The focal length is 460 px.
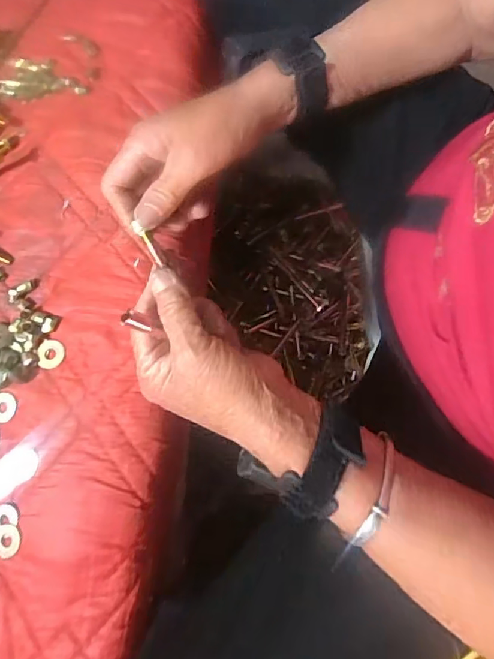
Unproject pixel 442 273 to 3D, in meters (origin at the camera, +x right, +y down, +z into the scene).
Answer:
(0.141, -0.044, 0.326)

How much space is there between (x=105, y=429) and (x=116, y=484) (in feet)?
0.132

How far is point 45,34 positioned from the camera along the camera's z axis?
0.406 metres

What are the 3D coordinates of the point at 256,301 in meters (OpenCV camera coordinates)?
(0.016, -0.056, 0.724)

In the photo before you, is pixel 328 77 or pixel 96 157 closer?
pixel 328 77

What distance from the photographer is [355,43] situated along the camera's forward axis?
28.2cm

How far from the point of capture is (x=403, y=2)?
0.903ft

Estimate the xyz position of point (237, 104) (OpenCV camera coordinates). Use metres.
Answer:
(-0.007, -0.156, 0.285)

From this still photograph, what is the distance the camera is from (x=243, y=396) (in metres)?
0.293

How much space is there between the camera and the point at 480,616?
0.302 m

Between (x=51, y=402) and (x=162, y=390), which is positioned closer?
(x=162, y=390)

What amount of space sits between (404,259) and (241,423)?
0.182 metres

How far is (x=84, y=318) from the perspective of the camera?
0.402 m

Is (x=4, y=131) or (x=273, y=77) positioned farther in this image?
(x=4, y=131)

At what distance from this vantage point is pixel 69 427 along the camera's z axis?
0.406 metres

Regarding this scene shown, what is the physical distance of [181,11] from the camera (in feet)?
1.282

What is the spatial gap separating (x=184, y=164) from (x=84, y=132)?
0.178 m

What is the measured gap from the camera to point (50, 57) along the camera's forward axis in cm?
40.6

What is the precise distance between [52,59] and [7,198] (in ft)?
0.484

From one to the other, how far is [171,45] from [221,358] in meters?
0.317

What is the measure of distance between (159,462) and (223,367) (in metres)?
0.152
